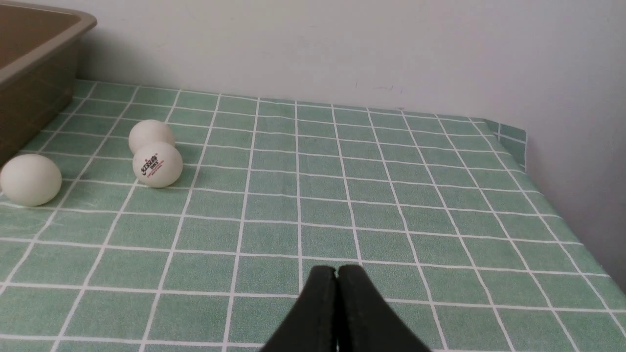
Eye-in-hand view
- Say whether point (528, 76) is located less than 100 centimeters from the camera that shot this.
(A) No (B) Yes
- (B)
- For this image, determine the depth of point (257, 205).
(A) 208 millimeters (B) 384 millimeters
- (B)
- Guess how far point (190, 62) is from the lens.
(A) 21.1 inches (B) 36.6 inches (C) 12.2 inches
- (A)
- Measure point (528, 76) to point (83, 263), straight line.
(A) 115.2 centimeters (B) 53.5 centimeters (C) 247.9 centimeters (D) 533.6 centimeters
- (B)
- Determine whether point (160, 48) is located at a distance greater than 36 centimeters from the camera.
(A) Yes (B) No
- (A)
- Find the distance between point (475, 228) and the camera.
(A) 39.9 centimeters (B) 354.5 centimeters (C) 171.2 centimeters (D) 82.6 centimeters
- (A)
